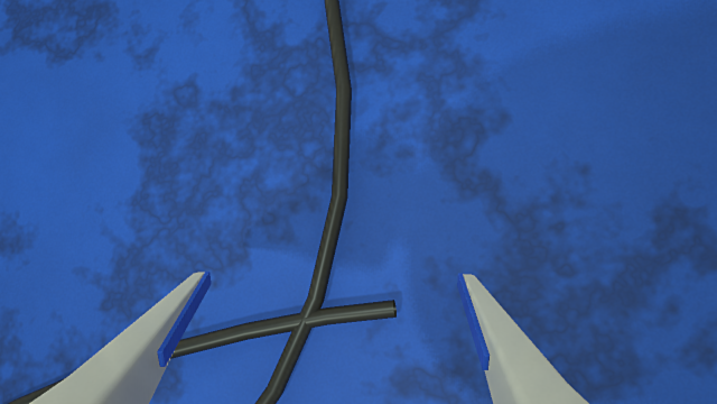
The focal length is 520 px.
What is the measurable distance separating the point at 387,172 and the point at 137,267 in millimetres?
87

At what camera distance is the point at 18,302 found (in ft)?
0.577

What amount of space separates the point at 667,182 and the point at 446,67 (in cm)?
6.9

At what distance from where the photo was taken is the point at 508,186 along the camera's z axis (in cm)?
14.8

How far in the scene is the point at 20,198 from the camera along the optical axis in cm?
18.5

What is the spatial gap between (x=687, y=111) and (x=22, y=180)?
216 millimetres

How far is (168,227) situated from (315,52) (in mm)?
75

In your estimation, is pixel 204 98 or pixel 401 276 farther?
pixel 204 98

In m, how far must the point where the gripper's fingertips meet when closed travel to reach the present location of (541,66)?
0.087

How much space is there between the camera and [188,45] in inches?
7.20

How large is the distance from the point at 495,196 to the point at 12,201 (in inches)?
6.58

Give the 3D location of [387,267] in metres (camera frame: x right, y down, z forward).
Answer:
(0.008, 0.019, 0.150)

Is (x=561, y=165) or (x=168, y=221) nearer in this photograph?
(x=561, y=165)

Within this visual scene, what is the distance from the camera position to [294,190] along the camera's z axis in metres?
0.162

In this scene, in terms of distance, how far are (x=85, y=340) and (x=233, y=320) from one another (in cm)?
5.2

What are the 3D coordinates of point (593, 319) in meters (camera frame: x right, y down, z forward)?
(0.061, 0.031, 0.135)

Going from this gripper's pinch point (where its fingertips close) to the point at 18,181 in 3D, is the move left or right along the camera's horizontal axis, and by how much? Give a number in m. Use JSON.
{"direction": "left", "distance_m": 0.116}

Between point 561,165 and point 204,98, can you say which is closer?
point 561,165

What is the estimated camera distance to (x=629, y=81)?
0.480ft

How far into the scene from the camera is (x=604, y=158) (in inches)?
5.64

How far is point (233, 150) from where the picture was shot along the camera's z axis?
170 mm

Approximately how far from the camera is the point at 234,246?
0.162 metres

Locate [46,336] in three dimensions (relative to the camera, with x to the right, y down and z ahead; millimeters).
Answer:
(-103, 44, 171)

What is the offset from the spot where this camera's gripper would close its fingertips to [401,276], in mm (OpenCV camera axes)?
(19, 0, 5)
